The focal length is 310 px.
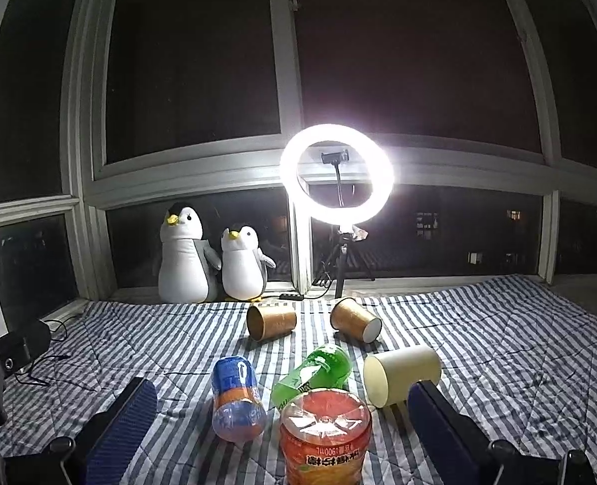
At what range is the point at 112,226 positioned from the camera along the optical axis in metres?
0.959

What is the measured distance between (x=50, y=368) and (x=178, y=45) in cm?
100.4

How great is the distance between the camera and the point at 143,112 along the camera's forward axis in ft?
2.825

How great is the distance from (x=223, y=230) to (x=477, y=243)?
2.738 ft

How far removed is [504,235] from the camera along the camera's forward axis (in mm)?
906

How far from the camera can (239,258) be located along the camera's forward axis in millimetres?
830

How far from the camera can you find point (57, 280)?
79.8 centimetres

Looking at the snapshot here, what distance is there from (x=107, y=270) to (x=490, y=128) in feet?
4.629

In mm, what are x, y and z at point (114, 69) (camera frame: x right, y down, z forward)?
(-629, -657, 835)

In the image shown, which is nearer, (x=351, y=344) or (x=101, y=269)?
(x=351, y=344)

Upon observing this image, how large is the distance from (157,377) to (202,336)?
164 mm

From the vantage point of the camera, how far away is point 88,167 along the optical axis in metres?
0.861

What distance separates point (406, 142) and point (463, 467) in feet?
2.994

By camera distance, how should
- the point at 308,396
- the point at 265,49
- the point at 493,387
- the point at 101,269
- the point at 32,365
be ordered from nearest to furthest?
1. the point at 308,396
2. the point at 493,387
3. the point at 32,365
4. the point at 265,49
5. the point at 101,269

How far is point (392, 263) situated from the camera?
3.109 ft

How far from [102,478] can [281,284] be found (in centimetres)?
89.5

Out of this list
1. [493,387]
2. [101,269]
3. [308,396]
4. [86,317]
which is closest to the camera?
[308,396]

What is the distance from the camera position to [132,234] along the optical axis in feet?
3.170

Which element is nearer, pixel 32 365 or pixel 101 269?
pixel 32 365

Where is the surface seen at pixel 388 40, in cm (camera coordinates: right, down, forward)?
(29.1, -66.2, 80.8)

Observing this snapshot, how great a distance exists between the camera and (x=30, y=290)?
2.182 ft

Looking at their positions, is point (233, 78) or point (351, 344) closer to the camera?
point (351, 344)

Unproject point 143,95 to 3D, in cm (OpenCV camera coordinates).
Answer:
(-49.6, -51.1, 85.1)
